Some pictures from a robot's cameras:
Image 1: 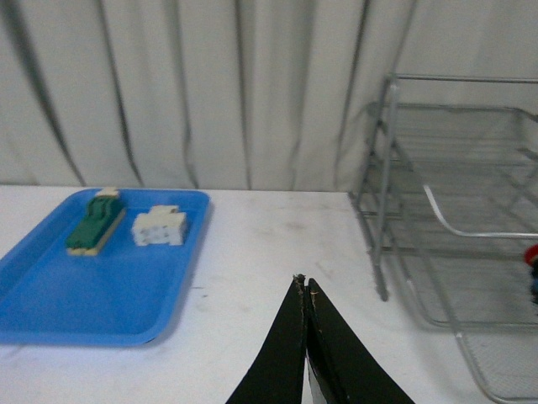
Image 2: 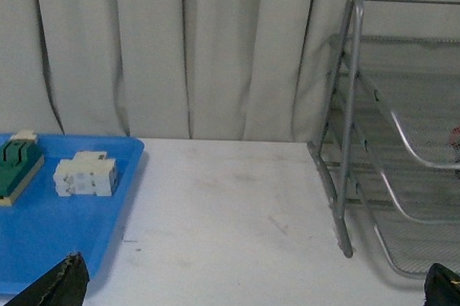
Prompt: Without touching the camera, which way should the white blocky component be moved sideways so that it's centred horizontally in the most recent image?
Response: right

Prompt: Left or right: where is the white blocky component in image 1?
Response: left

